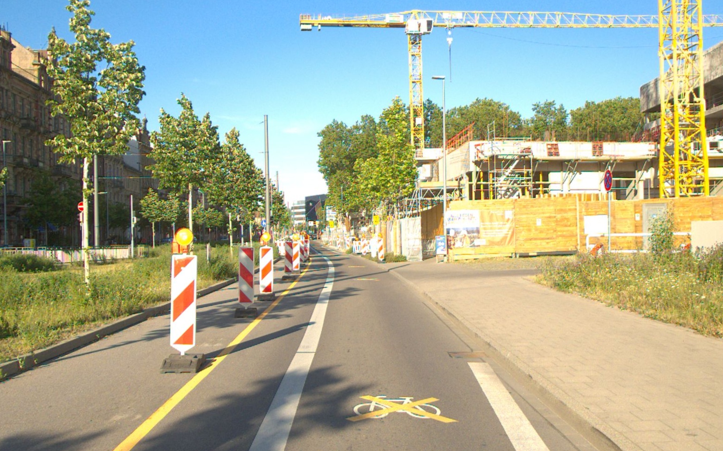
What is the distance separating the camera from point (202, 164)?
997 inches

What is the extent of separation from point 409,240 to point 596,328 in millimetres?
29791

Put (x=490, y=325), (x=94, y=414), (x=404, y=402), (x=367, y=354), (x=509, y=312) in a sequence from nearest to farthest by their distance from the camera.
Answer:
(x=94, y=414)
(x=404, y=402)
(x=367, y=354)
(x=490, y=325)
(x=509, y=312)

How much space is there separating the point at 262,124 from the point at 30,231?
3627 cm

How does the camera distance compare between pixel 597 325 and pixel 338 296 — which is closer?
pixel 597 325

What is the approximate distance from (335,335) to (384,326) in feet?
4.43

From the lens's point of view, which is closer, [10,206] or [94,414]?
[94,414]

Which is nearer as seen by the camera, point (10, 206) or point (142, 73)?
point (142, 73)

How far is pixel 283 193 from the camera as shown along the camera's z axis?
69.4 m

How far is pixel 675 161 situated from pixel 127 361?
47.0 m

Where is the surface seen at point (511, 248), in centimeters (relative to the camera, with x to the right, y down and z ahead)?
(721, 106, 3608)

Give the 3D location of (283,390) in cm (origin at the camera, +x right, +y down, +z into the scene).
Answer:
(-80, 161, 773)

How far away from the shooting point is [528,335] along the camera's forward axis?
10.6m

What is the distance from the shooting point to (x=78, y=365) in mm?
9153

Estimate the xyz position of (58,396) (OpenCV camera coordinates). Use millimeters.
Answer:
(-2956, 1591, 7391)

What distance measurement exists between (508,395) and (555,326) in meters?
4.29

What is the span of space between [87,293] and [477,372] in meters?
8.42

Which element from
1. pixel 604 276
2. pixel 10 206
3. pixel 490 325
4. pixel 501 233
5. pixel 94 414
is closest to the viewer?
pixel 94 414

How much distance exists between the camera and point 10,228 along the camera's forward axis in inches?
2857

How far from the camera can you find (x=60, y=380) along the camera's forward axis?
819cm

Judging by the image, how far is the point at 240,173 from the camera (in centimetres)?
3573

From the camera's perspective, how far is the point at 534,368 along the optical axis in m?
8.18

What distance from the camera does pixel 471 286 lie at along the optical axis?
2032 centimetres
